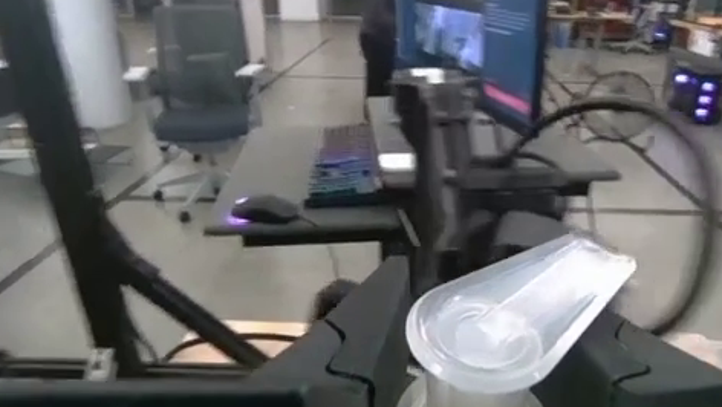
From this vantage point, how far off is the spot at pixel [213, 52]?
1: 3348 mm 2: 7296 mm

1

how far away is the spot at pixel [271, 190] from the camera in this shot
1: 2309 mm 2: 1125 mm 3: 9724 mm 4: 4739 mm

2

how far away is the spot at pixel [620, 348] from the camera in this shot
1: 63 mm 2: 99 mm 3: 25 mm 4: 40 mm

1

